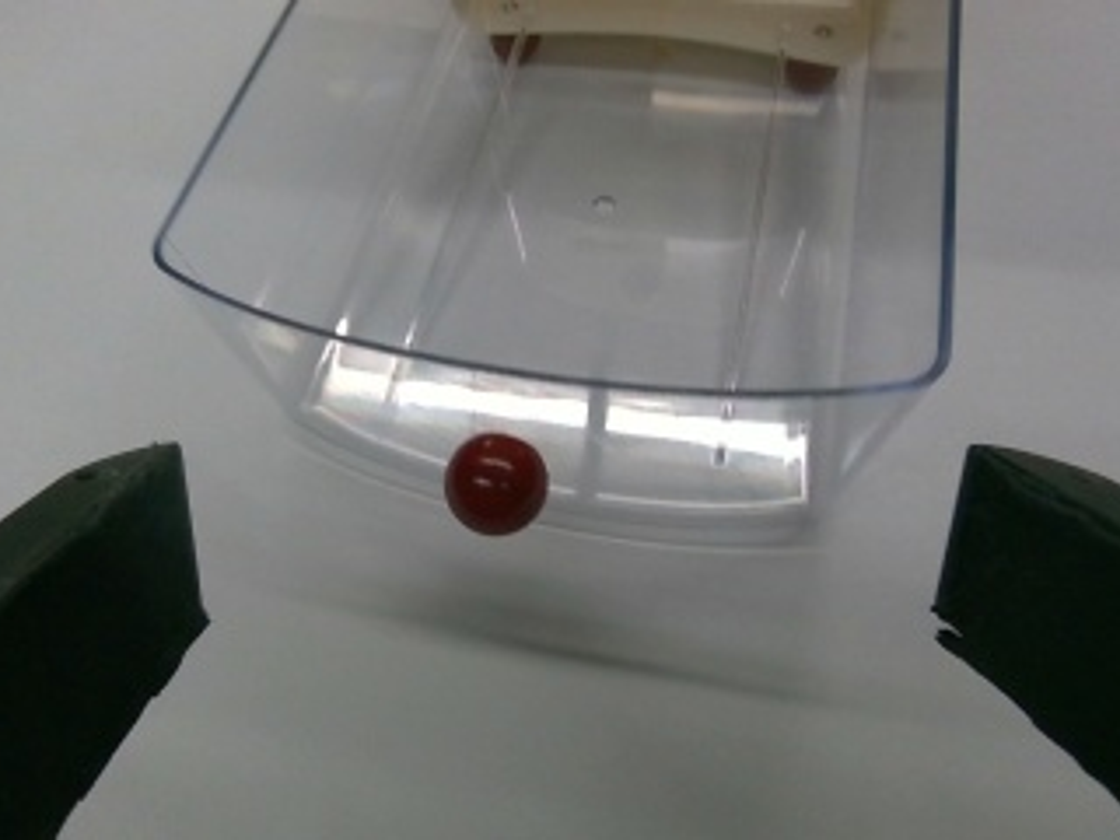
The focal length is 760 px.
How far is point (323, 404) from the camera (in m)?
0.18
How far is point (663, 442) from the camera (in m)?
0.17
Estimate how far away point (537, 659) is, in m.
0.14
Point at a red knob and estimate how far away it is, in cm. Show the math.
Position in the image: (495, 484)
Endpoints: (497, 432), (497, 537)
Apparent size = 537 − 432 = 105 px
Real size ≈ 1.7 cm
Distance = focal length × real size / apparent size = 760 × 1.7 / 105 = 12.3 cm
